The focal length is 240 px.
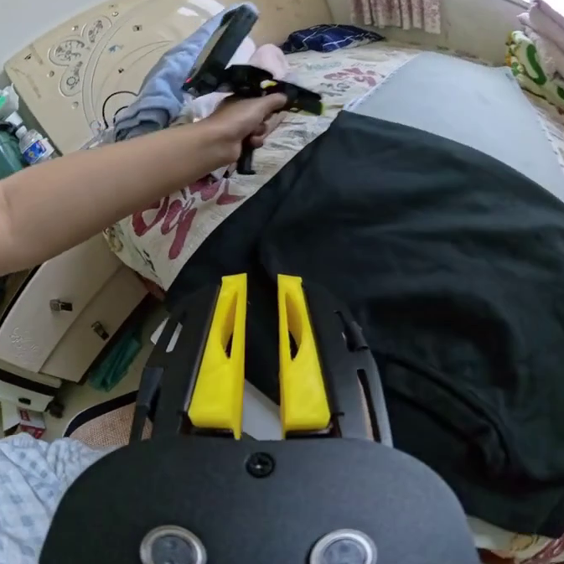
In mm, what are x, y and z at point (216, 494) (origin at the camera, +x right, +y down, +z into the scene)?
(-13, 46, 37)

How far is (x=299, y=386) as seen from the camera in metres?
0.068

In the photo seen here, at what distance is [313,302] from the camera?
9.7 centimetres

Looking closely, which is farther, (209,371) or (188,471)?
(209,371)

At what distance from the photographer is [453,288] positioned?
0.150 m

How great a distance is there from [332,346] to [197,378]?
46mm

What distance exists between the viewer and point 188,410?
0.193 feet

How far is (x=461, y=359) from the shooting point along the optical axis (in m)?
0.132

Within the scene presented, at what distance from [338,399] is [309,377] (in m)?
0.012

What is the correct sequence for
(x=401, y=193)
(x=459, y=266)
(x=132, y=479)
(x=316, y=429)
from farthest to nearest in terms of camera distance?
(x=401, y=193)
(x=459, y=266)
(x=316, y=429)
(x=132, y=479)

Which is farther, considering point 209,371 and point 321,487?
point 209,371

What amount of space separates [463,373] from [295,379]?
0.134 meters

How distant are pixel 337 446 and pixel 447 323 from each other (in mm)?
147

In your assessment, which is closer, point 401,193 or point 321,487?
point 321,487

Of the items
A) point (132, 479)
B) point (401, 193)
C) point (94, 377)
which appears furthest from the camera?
point (94, 377)

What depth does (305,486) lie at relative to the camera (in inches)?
1.57

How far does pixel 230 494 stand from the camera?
0.122ft

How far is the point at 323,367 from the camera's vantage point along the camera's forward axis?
7.4cm

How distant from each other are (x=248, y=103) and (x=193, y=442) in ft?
0.947

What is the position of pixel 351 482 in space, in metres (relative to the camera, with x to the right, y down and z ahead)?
(0.017, 0.044, 0.041)

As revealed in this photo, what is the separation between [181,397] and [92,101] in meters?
1.348

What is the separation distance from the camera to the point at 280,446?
48 mm

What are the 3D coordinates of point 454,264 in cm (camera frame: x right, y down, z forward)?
(14.0, -1.4, 16.4)
